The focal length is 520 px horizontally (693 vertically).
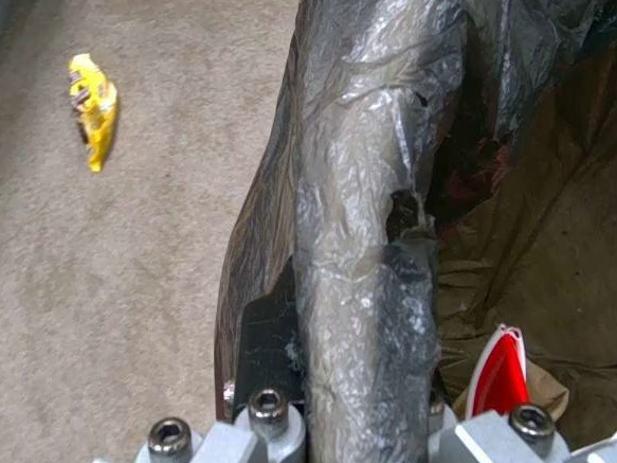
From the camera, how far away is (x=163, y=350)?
599mm

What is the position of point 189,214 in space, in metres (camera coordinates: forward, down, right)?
(0.712, -0.017, -0.165)

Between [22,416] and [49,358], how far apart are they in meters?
0.058

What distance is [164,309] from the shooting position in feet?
2.061

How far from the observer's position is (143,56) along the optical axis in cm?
90.9

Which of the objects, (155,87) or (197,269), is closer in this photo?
(197,269)

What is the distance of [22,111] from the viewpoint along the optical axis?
0.830 m

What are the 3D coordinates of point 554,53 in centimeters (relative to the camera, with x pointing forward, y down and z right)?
(13.6, -3.4, 6.2)

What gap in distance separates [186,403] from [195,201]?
237 millimetres

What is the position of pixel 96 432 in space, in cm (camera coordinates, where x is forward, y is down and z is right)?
(54.4, 16.3, -22.8)

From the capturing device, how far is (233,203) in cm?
71.8

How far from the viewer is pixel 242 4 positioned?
39.26 inches

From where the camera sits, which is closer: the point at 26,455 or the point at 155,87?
the point at 26,455

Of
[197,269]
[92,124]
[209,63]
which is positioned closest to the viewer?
[197,269]

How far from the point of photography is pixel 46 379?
0.577m

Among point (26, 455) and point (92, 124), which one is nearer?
point (26, 455)

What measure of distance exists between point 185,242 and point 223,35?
0.380 metres

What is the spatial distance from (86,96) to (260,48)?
0.991ft

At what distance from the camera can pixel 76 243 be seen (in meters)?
0.683

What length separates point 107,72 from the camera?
34.91 inches

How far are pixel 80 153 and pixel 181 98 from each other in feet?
0.566

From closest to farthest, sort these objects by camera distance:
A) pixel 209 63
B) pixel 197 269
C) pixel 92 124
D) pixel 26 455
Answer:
pixel 26 455, pixel 197 269, pixel 92 124, pixel 209 63

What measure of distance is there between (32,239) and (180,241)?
206 millimetres
